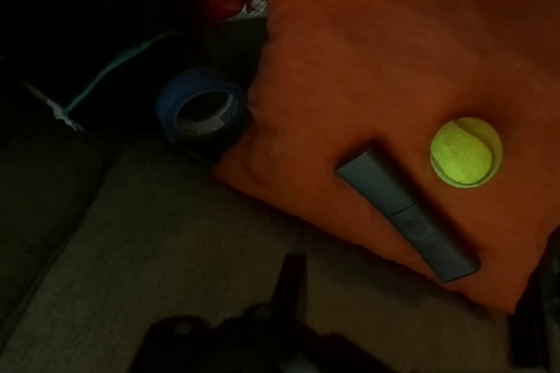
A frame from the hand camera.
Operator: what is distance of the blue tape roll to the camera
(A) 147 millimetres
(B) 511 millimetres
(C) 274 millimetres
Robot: (B) 511 millimetres
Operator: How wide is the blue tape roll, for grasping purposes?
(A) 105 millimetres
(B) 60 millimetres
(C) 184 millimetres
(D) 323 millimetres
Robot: (A) 105 millimetres
